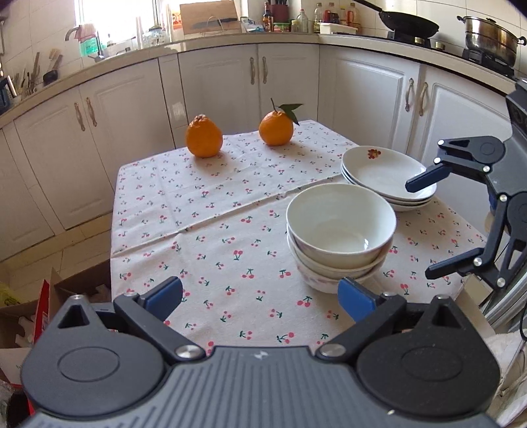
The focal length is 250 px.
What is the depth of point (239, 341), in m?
0.226
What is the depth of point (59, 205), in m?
0.948
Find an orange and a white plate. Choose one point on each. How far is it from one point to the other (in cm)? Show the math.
Orange: pixel (204, 139), depth ~ 48.3 cm
White plate: pixel (383, 170), depth ~ 44.0 cm
Difference across the image ~ 36.9 cm
Depth difference = 48.3 - 44.0 = 4.3 cm
Total distance = sqrt(difference across the image**2 + depth difference**2) = sqrt(36.9**2 + 4.3**2) = 37.1 cm
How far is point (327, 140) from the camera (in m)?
0.583
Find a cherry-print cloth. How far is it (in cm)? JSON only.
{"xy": [204, 222], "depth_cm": 35.8}
